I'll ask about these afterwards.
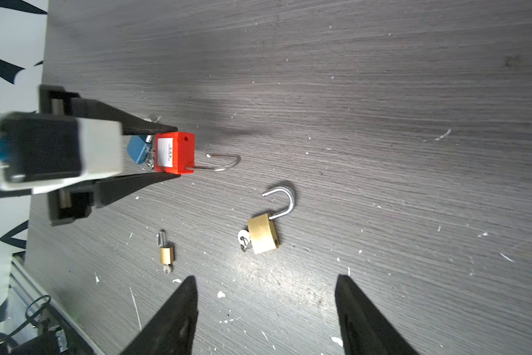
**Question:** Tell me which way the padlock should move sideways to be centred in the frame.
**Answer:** right

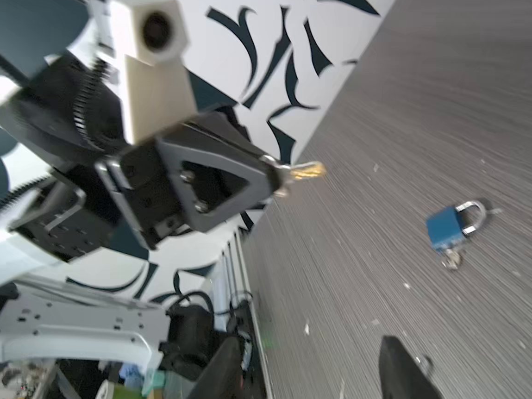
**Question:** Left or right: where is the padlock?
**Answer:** right

